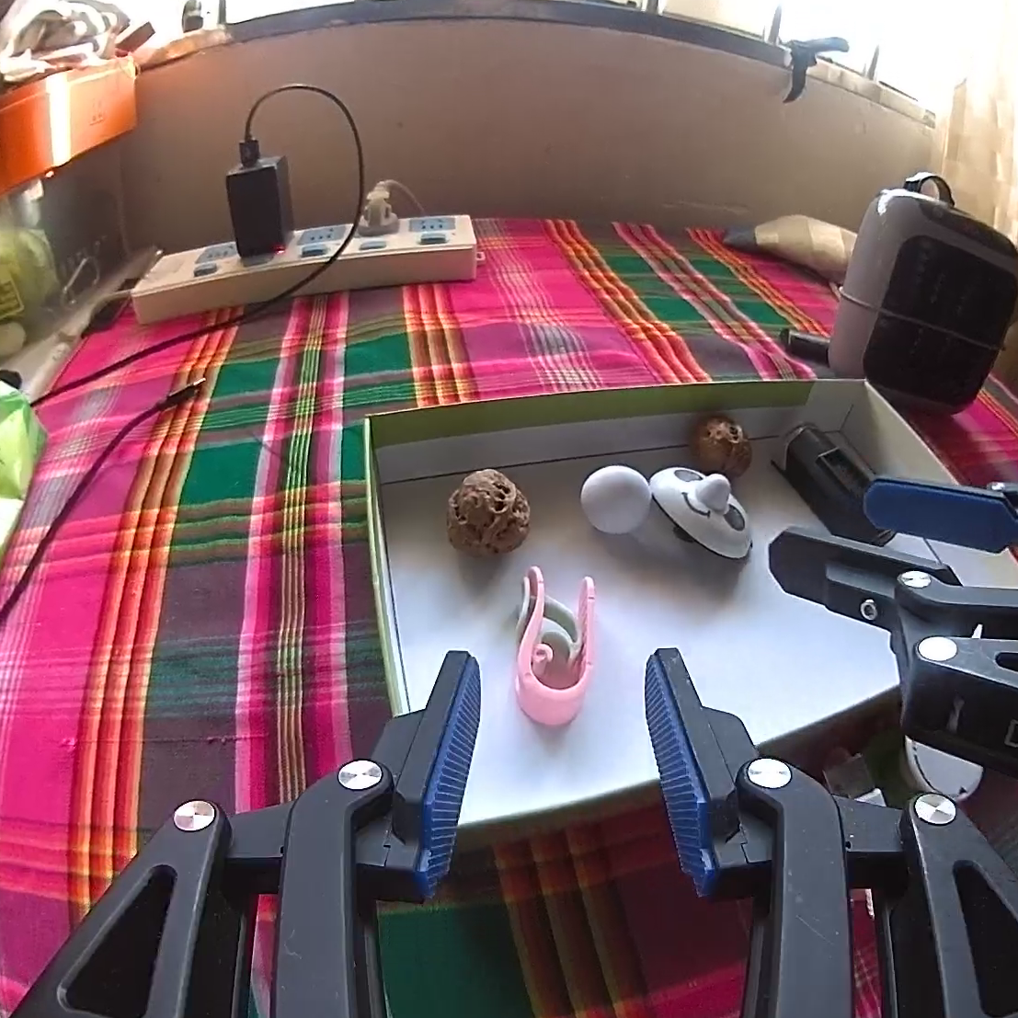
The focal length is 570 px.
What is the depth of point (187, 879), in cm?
5.1
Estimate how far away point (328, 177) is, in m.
0.436
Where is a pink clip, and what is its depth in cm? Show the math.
Position in the image: (552, 678)
Endpoints: (520, 644), (592, 650)
Apparent size = √((592 − 520)² + (650 − 644)²) = 72 px
Real size ≈ 2.2 cm
Distance from the camera = focal length × real size / apparent size = 570 × 2.2 / 72 = 17.4 cm
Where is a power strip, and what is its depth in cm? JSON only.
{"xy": [429, 246], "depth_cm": 33.8}
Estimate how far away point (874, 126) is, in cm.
46.8
